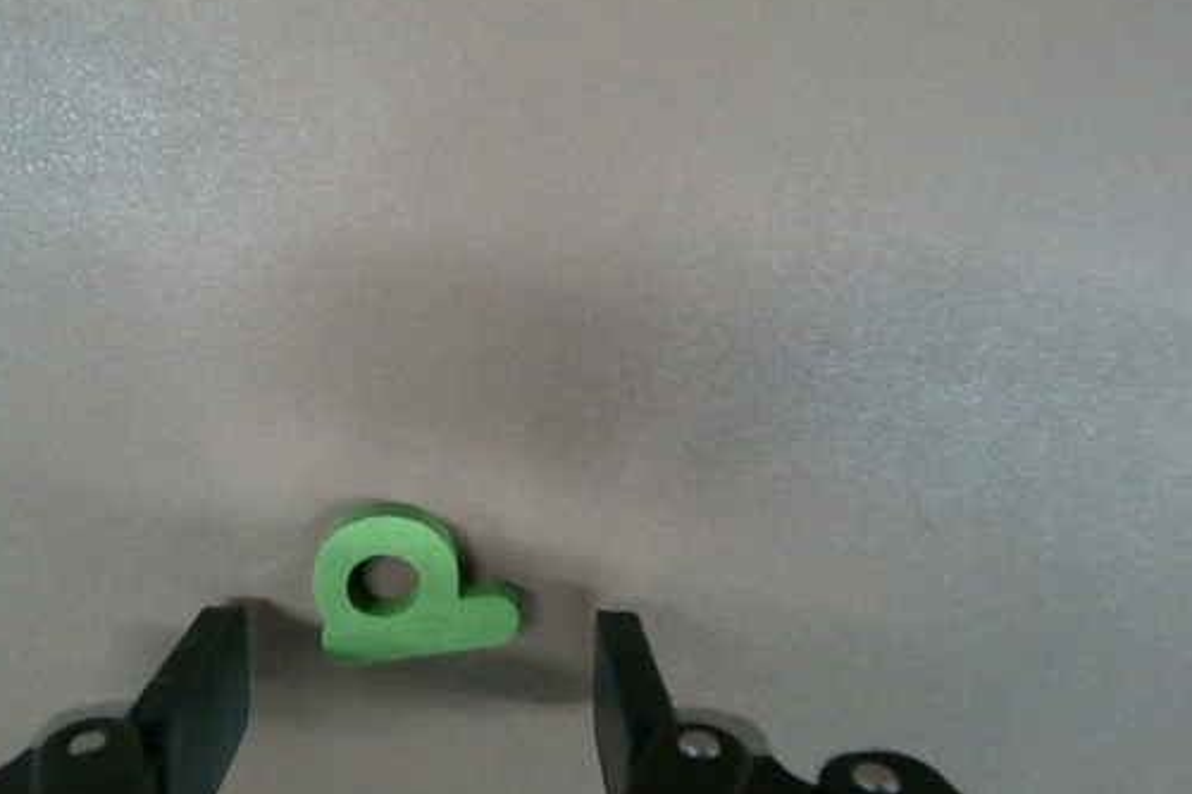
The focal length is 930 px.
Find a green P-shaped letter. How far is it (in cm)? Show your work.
Position in the image: (437, 618)
Edges: (402, 503), (424, 654)
Apparent size = √((424 - 402)² + (654 - 503)²) = 153 px
Actual size ≈ 2.5 cm
Depth = focal length · actual size / apparent size = 930 · 2.5 / 153 = 15.2 cm
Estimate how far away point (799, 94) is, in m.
0.153
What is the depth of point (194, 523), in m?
0.157
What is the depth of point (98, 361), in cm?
15.4
